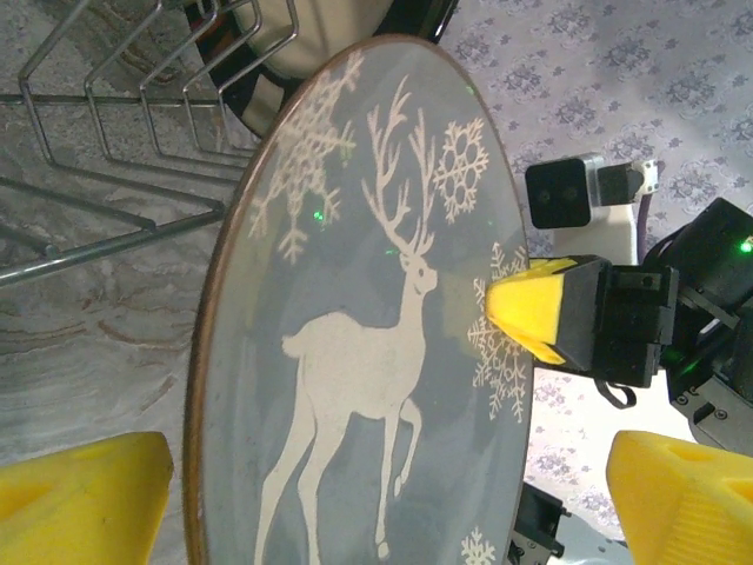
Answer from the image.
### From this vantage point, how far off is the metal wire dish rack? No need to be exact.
25 centimetres

